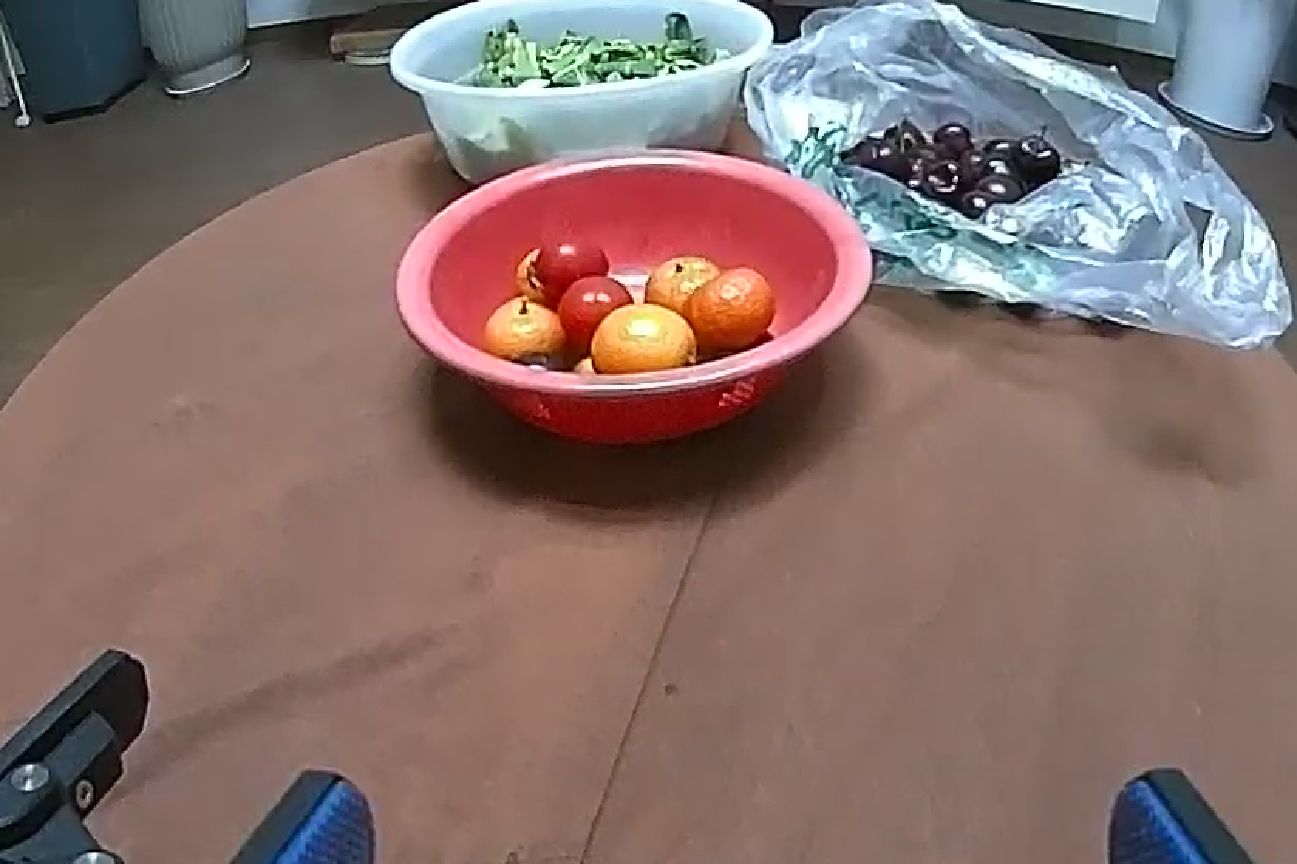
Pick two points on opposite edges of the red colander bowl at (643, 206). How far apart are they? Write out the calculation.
True size ≈ 18.4 cm
Edges: (405, 323), (871, 271)
Size in the image = √((871 − 405)² + (323 − 271)²) = 469 px
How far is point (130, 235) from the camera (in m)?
1.485
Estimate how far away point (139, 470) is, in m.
0.362
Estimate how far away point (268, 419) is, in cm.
38.6
